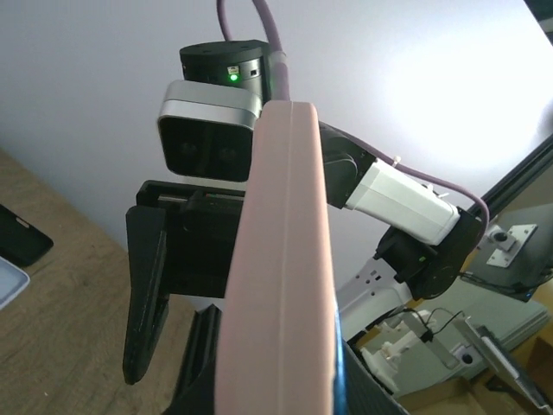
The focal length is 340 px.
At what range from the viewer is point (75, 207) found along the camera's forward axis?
697 millimetres

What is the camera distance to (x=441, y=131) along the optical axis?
735 millimetres

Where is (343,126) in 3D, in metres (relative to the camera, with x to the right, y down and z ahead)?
(0.132, -0.175, 0.707)

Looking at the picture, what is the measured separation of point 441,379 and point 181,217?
12.010 ft

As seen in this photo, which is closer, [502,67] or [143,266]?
[143,266]

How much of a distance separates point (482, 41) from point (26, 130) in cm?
94.2

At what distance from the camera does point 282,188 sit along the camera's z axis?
83 mm

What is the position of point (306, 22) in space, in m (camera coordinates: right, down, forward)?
(0.051, -0.364, 0.650)

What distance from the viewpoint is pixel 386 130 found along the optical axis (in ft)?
2.363

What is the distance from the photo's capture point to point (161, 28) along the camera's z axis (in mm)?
651

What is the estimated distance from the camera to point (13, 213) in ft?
1.617

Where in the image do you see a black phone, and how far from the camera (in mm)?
(19, 237), 468 mm

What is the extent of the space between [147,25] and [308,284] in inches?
29.12

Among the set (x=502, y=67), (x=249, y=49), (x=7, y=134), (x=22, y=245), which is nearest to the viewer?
(x=249, y=49)

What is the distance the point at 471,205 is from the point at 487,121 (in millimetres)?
189

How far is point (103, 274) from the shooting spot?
0.561 m

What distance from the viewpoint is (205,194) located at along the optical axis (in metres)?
0.196
